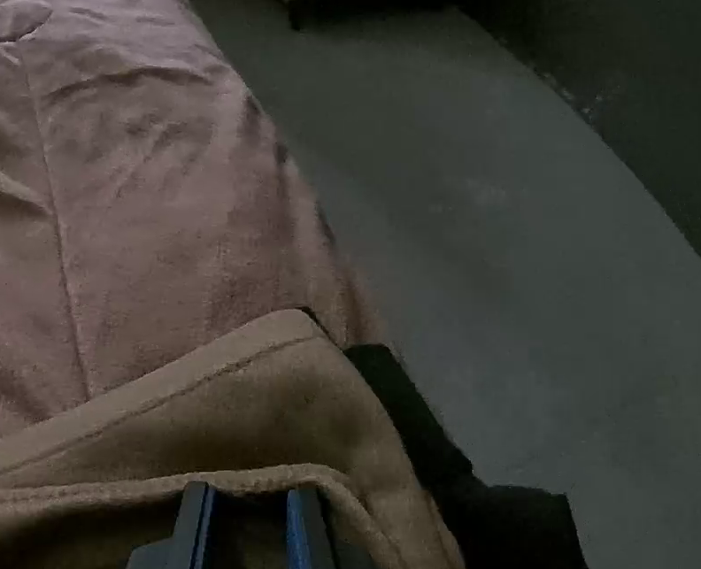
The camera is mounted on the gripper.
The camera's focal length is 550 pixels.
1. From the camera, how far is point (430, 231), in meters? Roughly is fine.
0.90m
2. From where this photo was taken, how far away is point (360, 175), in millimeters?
966mm
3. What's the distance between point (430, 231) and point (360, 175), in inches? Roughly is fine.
6in
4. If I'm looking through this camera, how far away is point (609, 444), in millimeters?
703mm
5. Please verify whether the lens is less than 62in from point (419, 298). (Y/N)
Y
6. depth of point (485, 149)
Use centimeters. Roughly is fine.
104cm
